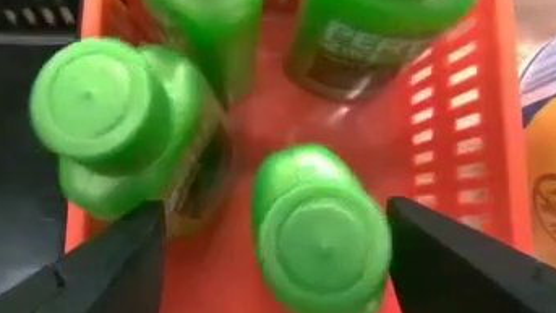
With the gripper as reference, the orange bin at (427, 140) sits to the right.
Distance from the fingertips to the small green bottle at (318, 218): 2.7 centimeters.
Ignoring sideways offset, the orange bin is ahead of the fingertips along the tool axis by 6.1 centimeters.
